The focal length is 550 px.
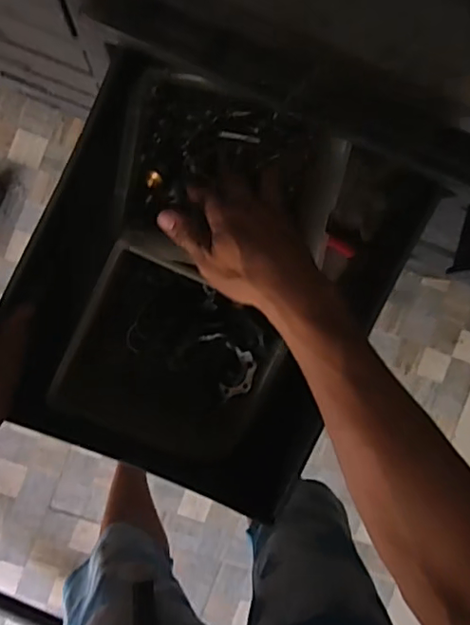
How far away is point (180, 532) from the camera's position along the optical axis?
1.273 meters

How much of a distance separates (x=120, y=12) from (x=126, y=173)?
0.481ft

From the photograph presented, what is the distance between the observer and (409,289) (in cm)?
123.7

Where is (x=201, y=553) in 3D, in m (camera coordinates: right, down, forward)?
(-0.074, 0.516, 1.272)

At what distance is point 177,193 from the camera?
0.542m

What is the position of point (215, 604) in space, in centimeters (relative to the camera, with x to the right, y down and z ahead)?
(-4.4, 61.0, 125.3)

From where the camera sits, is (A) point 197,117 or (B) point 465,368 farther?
(B) point 465,368

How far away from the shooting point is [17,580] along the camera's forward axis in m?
1.223

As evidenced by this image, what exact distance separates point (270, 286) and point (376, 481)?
0.493ft

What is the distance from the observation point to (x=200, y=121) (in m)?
0.539

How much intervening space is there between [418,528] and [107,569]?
51.6 cm

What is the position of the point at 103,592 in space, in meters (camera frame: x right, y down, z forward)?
(-0.160, 0.336, 0.712)

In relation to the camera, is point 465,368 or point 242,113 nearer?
point 242,113

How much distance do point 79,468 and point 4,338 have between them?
80.8 cm

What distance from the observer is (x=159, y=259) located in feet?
1.628

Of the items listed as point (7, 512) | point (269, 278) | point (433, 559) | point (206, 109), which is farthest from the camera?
point (7, 512)

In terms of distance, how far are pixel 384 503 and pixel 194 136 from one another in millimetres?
367

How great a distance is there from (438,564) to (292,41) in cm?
32.8

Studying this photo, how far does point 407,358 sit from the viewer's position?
1.277m

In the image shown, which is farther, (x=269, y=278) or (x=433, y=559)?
(x=269, y=278)

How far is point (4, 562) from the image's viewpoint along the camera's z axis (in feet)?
3.971

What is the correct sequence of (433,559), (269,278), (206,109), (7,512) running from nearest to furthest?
(433,559) → (269,278) → (206,109) → (7,512)

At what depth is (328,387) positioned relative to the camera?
1.336 ft
